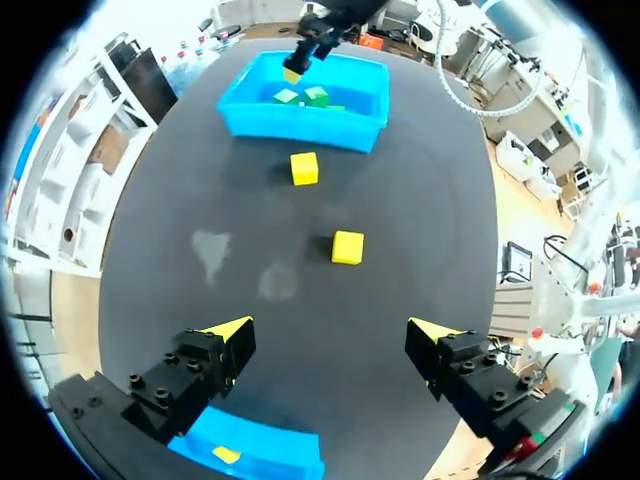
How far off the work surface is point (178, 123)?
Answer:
0 mm
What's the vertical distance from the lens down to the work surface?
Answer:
249 mm
